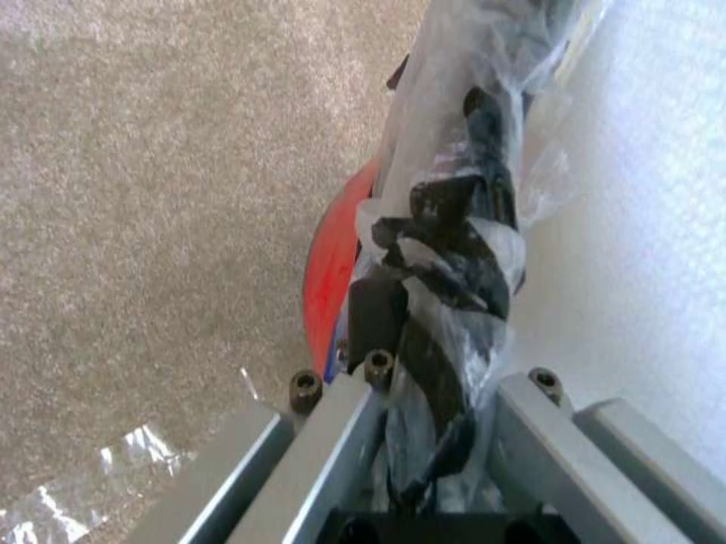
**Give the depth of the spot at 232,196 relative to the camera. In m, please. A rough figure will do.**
0.40

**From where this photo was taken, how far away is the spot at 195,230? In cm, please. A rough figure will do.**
37

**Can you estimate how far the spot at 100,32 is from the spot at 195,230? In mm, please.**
192

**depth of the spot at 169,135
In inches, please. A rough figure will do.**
15

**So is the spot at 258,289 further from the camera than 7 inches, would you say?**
yes

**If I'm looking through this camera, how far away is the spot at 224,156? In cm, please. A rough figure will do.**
41

